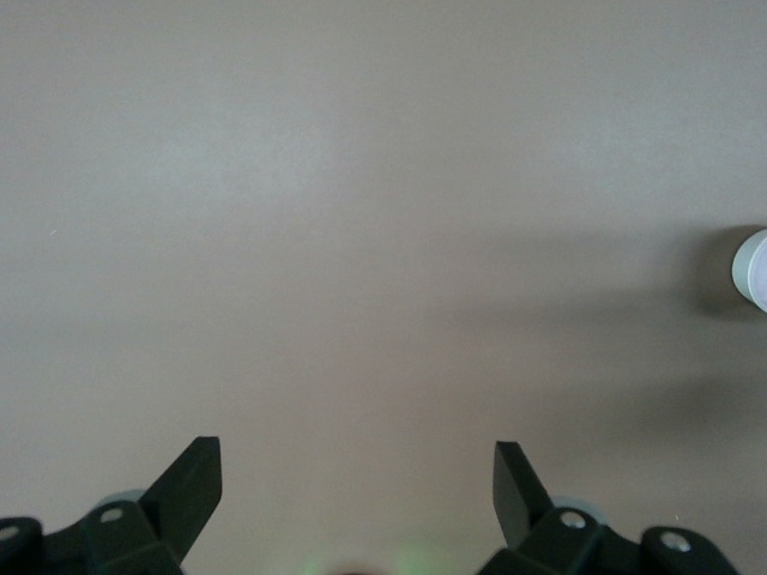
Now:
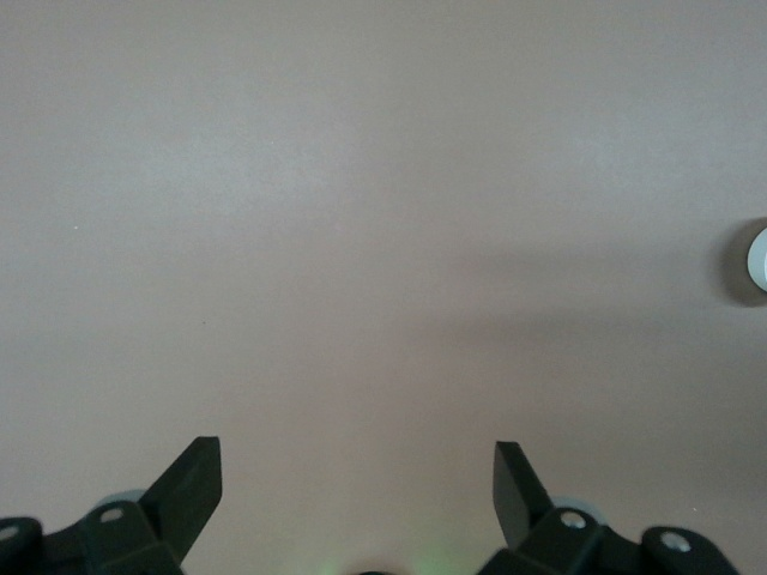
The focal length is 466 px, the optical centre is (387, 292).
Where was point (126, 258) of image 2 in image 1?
[112, 264]
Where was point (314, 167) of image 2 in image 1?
[295, 173]
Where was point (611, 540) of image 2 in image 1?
on the gripper
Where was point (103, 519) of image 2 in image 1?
on the gripper
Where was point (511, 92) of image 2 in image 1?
[492, 97]
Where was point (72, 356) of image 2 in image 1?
[62, 360]
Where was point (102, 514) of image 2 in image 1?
on the gripper
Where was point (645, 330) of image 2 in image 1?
[628, 335]
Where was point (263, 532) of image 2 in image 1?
[251, 530]
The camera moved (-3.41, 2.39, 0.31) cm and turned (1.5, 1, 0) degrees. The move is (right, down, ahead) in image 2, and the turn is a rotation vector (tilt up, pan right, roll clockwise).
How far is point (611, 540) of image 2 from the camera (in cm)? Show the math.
Match in image 1: it moves with the camera, so can't triangulate
Depth by eye ≈ 10.4 cm
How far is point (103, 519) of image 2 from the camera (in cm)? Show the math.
Match in image 1: it moves with the camera, so can't triangulate
Depth by eye ≈ 10.4 cm
